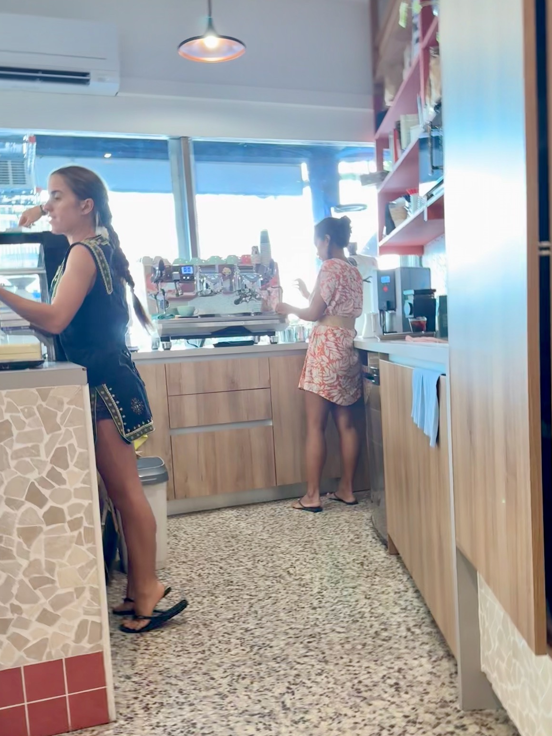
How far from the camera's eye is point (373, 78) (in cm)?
419

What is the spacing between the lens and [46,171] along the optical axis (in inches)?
154

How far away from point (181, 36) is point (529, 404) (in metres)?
3.65

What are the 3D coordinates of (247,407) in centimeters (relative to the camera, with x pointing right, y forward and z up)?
(-15, 345, -21)

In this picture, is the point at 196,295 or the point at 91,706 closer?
the point at 91,706

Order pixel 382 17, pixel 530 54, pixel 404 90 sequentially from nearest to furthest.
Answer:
1. pixel 530 54
2. pixel 404 90
3. pixel 382 17

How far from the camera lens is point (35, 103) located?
3.71 metres

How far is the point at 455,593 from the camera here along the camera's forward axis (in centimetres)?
150

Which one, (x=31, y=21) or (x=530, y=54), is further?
(x=31, y=21)

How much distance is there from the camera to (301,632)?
75.9 inches

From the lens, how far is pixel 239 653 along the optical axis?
1.82 m

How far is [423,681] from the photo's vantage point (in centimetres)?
160

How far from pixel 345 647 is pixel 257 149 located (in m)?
3.32

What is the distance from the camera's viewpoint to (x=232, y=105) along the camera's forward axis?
404cm

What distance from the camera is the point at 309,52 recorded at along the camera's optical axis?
4119 mm

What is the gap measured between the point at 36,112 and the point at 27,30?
0.39 metres

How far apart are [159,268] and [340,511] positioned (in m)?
1.60

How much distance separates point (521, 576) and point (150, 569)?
4.40ft

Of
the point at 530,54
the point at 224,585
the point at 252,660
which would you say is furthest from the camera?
the point at 224,585

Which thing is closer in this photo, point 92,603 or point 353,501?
point 92,603

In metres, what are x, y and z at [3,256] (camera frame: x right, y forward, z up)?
(-1.01, 2.50, 0.41)

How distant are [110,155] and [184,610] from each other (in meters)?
2.91

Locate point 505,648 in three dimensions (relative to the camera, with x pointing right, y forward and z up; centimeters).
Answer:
(47, 130, -58)
